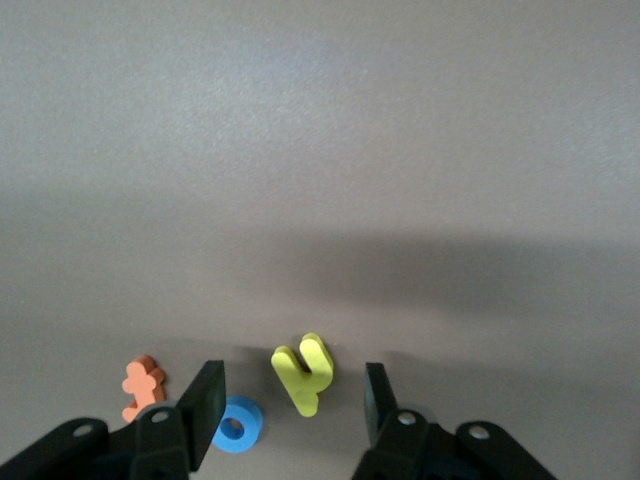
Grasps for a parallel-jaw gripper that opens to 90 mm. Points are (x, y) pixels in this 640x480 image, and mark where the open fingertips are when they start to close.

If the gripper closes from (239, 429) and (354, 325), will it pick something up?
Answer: No

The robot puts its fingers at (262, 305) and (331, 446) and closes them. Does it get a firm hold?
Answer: Yes

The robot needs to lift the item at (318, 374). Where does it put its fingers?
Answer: [[266, 392], [354, 351]]

